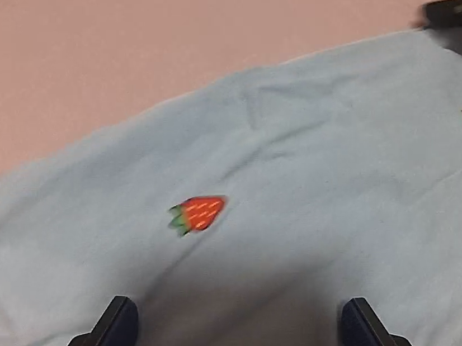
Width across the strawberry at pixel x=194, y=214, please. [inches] 0.5 in.
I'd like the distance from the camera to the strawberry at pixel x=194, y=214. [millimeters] 134 mm.
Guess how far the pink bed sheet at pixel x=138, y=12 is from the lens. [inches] 8.1 in.
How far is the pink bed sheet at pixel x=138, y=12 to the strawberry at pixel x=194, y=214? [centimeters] 16.4 cm.
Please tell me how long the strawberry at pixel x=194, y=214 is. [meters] 0.020 m.
